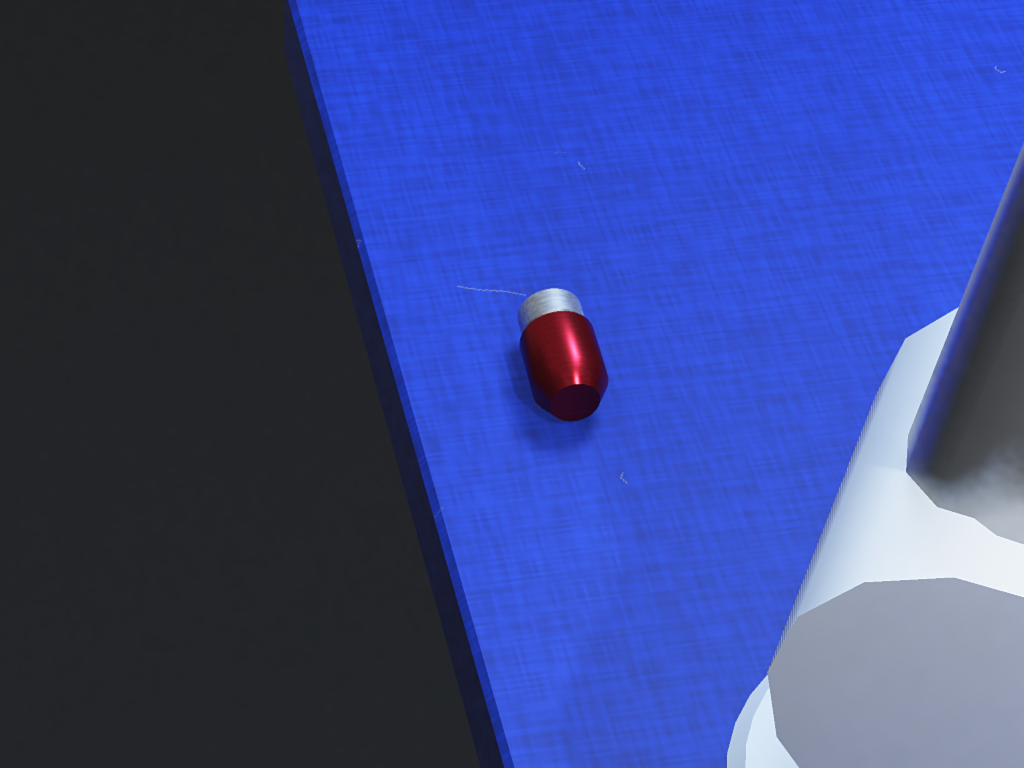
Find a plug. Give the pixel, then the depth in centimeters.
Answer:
(561, 355), 83.3 centimeters

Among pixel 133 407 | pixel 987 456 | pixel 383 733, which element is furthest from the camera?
pixel 133 407

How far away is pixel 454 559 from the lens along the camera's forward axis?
804 mm

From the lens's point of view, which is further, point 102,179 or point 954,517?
point 102,179

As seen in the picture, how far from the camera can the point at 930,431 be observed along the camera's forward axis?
628mm

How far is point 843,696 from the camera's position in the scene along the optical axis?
2.098 ft

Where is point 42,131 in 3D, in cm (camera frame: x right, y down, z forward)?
(-34.2, -18.4, 224.7)

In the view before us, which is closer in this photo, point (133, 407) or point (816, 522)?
point (816, 522)

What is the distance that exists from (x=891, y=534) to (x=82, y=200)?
162.0cm

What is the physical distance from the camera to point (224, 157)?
2.23m

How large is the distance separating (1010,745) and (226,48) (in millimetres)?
1761

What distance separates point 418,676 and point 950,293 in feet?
3.33

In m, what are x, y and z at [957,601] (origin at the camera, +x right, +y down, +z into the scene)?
(0.088, 0.043, 0.611)

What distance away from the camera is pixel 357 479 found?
2.00 m

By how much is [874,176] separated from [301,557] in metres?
1.05

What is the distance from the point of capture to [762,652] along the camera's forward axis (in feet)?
2.57

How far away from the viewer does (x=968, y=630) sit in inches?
24.22

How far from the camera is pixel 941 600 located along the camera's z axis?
612 mm
